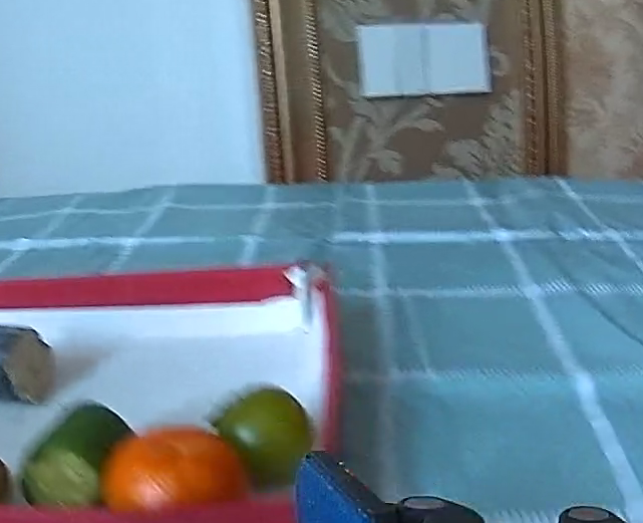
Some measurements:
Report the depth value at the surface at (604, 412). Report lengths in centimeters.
29.8 cm
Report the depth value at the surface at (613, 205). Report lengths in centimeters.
60.1 cm
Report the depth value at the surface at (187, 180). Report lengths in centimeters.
97.8 cm
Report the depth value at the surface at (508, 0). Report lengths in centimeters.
93.0 cm
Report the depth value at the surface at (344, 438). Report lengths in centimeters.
28.8 cm
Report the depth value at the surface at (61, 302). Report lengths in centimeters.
37.0 cm
